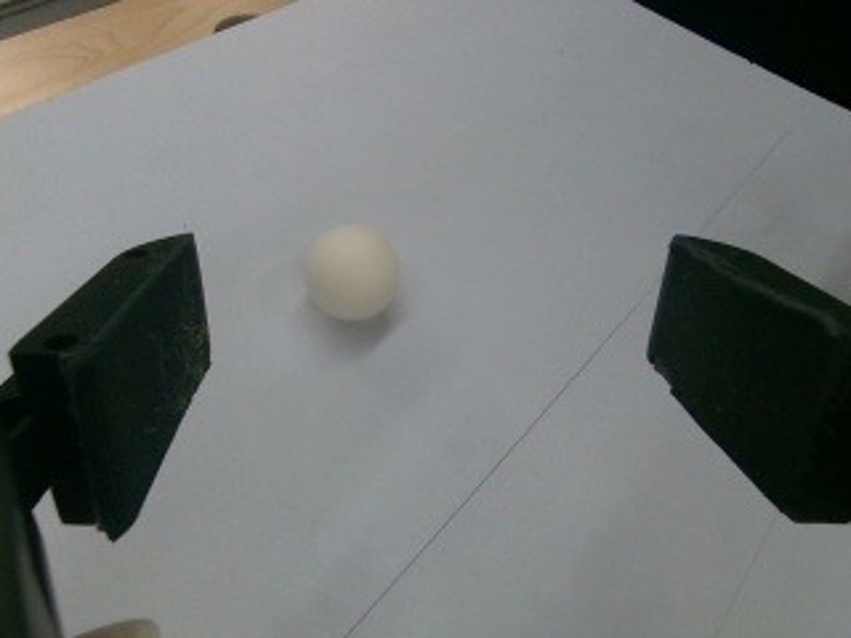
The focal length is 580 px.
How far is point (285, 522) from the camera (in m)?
0.202
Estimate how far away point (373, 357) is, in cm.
24.4
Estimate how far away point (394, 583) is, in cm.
19.5
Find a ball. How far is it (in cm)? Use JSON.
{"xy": [352, 272], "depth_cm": 22.6}
